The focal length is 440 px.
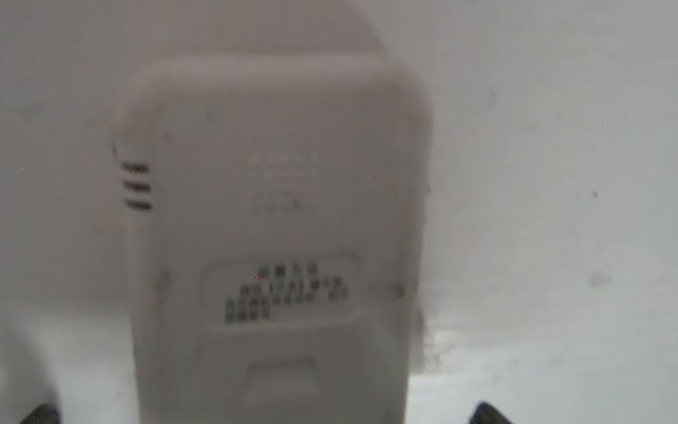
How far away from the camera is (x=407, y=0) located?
81 mm

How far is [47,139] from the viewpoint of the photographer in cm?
7.1

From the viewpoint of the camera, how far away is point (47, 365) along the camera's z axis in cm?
8.6

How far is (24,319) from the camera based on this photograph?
0.267 ft

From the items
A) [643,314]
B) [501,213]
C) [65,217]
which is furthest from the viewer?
[643,314]

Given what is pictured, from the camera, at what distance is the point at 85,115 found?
71mm

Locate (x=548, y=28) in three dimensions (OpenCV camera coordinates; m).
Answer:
(0.039, -0.033, 0.091)

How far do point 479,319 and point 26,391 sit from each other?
0.103 metres

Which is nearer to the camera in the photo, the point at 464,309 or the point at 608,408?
the point at 464,309

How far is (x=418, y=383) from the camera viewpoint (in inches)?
4.56

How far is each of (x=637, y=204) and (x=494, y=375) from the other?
0.050 m

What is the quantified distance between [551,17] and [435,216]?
1.66 inches

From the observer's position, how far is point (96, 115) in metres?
0.072

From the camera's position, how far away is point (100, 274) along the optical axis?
83mm

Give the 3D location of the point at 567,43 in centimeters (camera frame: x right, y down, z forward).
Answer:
(4.4, -3.1, 9.3)

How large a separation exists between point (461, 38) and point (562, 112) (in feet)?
0.090

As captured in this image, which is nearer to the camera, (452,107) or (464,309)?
(452,107)
